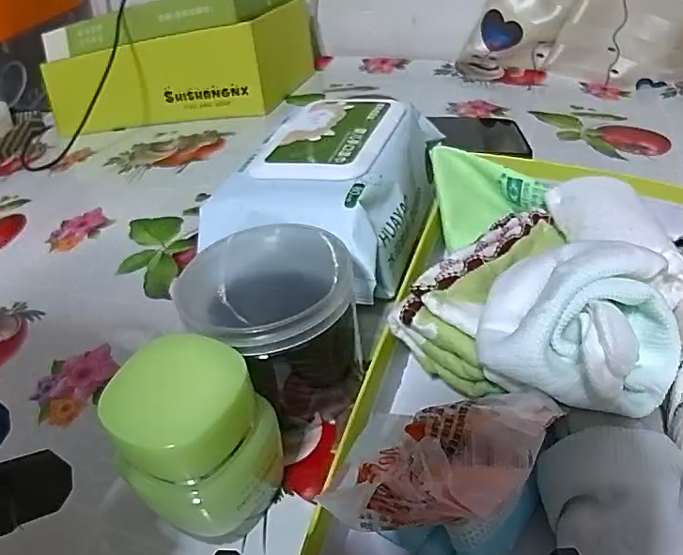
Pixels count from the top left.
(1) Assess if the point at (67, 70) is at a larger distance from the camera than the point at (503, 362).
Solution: yes
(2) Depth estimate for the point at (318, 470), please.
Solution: ~21.6 centimetres
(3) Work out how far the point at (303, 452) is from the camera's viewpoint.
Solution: ~22.3 centimetres
